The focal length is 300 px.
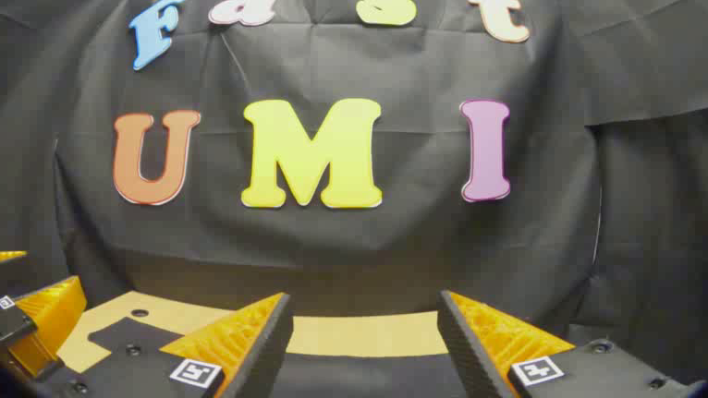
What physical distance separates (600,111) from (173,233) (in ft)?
4.631

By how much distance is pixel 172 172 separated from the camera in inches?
29.84

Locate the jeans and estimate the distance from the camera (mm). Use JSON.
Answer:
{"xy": [362, 384], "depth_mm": 460}

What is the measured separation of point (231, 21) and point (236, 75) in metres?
0.243

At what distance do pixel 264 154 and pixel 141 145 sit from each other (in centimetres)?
39.5

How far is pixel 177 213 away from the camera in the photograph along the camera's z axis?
0.775 meters

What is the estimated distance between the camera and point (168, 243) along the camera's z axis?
76.0 centimetres

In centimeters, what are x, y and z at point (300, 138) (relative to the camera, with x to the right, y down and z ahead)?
(-13.6, -17.7, 76.4)

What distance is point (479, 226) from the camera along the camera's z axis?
0.767 meters

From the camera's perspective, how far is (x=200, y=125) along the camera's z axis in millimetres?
773

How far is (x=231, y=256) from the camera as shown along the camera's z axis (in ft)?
2.595

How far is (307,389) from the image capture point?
0.444 metres

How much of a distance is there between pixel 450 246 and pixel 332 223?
32.0 centimetres

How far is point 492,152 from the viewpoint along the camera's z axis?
75.1 centimetres

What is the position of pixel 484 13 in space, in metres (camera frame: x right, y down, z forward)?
(0.422, -0.677, 0.740)
